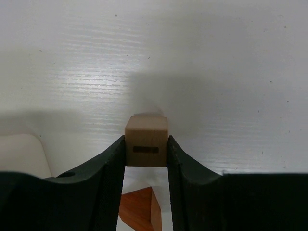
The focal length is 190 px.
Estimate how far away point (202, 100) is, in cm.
15.5
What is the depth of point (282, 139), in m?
0.162
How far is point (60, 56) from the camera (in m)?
0.148
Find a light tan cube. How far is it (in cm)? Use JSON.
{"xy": [146, 129], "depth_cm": 12.9}
